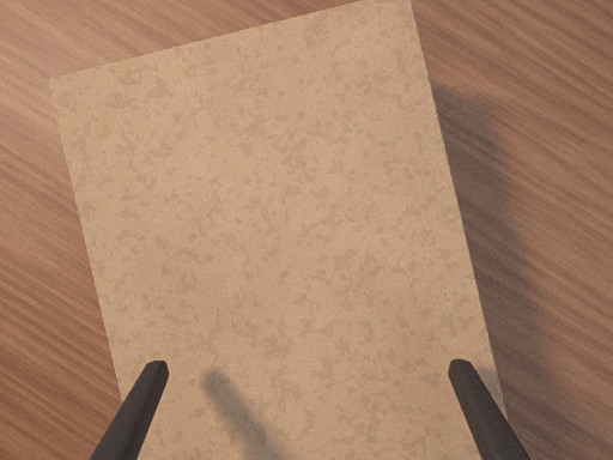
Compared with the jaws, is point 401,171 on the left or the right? right
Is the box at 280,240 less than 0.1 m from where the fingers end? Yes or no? Yes
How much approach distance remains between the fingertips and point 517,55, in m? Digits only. 0.135
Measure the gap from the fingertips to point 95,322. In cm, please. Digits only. 14.7
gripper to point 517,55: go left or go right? right
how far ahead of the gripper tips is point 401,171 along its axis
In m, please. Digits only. 0.044
